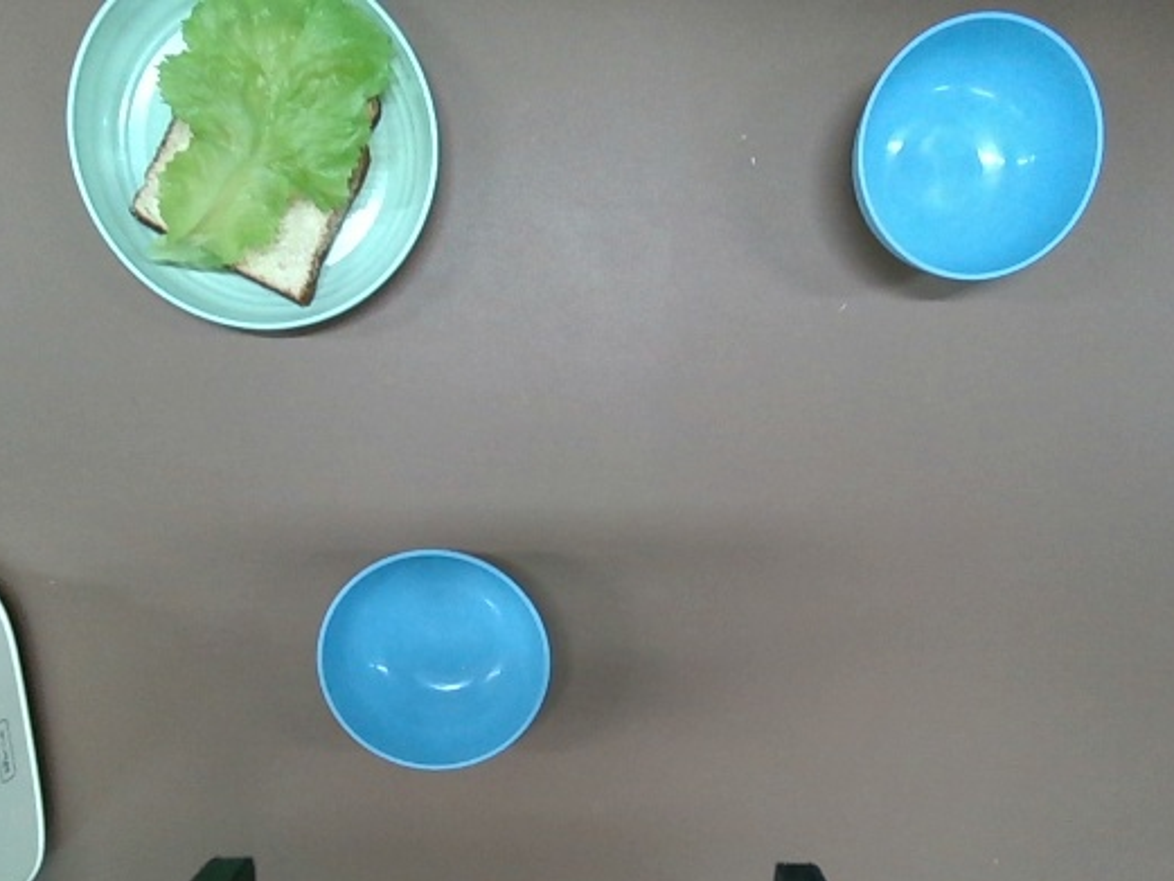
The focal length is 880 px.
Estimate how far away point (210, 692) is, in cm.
55.8
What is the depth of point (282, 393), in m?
0.52
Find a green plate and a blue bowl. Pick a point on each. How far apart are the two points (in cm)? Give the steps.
Green plate: at (120, 118), depth: about 47.4 cm
Blue bowl: at (981, 129), depth: about 49.6 cm
Offset in the image plane: about 48.2 cm
Depth offset = 49.6 - 47.4 = 2.2 cm
Straight-line distance = sqrt(offset in the image plane^2 + depth offset^2) = sqrt(48.2^2 + 2.2^2) = 48.3 cm
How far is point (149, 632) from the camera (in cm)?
54.8
